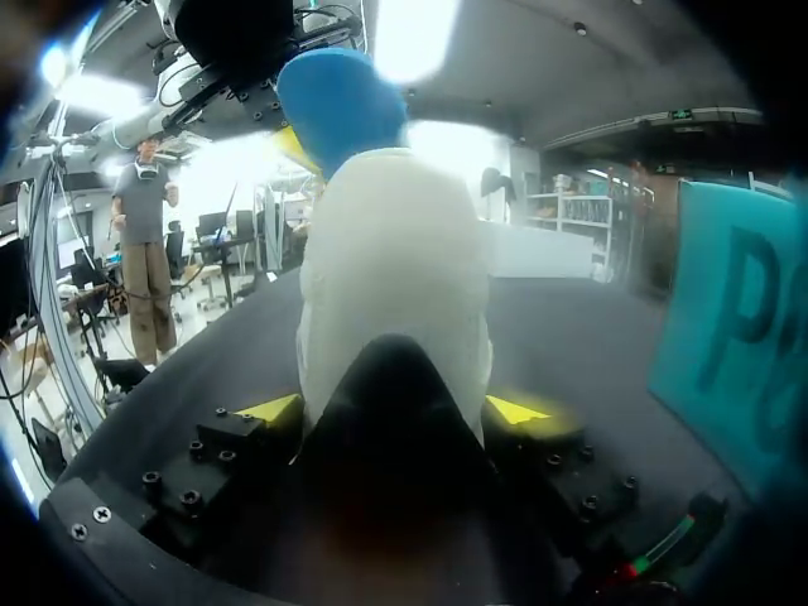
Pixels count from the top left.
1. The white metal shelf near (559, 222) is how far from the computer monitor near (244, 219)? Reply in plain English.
It's about 428.9 cm.
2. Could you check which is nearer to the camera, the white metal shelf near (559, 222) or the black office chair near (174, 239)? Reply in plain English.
The black office chair is closer.
